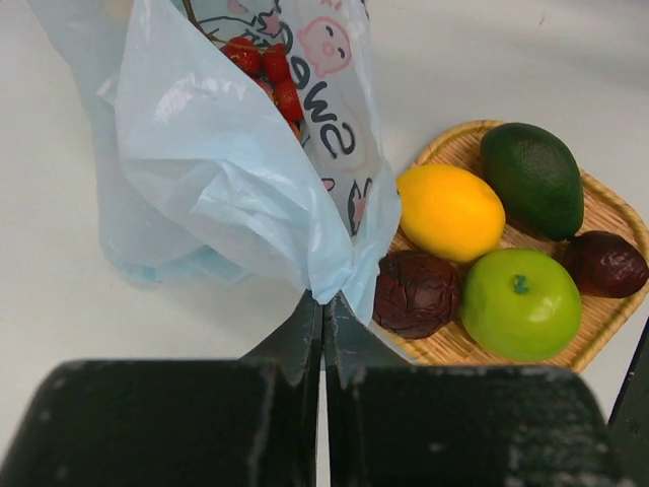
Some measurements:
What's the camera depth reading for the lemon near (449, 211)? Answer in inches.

10.8

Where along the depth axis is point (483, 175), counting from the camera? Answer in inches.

11.9

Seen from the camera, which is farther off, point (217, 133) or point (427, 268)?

point (427, 268)

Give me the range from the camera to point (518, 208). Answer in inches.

11.2

